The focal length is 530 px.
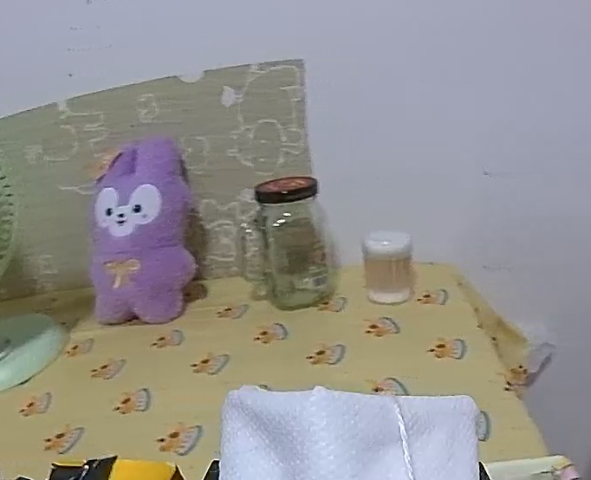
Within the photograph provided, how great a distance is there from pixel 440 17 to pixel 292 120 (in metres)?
0.225

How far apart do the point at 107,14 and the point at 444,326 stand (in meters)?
0.551

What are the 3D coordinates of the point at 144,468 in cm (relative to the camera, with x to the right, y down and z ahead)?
(-4.6, 6.5, 14.3)

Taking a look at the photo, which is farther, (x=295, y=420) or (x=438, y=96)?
(x=438, y=96)

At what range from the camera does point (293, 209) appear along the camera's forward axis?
0.571 metres

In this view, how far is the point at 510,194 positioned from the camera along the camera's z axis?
673 millimetres

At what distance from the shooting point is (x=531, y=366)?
749mm

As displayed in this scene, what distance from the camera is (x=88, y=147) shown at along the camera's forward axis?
665 millimetres

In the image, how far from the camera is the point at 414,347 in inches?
19.40

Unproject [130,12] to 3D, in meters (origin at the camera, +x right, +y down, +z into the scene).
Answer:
(-0.208, -0.292, 0.610)

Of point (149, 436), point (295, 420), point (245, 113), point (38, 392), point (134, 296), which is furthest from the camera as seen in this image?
point (245, 113)

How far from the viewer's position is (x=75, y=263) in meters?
0.716

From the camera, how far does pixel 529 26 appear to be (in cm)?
60.0

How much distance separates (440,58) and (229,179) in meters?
0.305

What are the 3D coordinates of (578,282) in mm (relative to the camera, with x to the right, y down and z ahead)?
(415, 51, 710)

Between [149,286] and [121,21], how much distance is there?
0.336 m

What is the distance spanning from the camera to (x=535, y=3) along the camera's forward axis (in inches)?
23.20

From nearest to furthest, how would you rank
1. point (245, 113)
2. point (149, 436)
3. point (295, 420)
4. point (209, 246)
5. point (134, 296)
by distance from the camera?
point (295, 420)
point (149, 436)
point (134, 296)
point (245, 113)
point (209, 246)

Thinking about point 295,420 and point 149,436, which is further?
point 149,436

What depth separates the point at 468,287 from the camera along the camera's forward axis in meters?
0.688

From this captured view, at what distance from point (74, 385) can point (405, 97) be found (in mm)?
502

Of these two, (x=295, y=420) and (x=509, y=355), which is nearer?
(x=295, y=420)

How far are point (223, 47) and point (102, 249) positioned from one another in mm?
281
